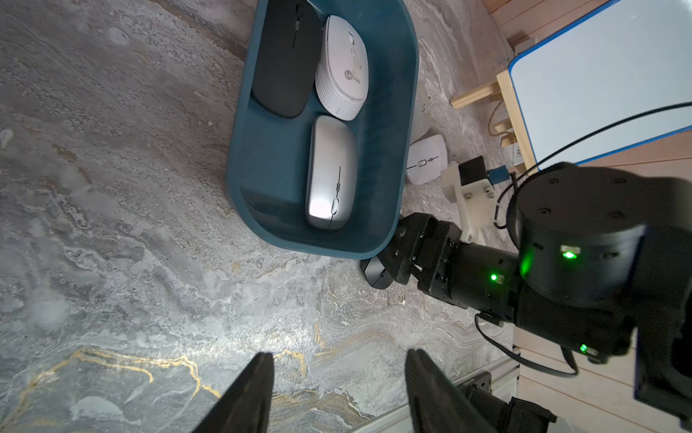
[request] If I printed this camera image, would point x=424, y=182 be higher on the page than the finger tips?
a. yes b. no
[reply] a. yes
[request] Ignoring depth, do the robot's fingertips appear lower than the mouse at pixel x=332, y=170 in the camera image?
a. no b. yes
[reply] b. yes
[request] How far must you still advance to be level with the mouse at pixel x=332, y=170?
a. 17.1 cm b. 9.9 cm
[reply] a. 17.1 cm
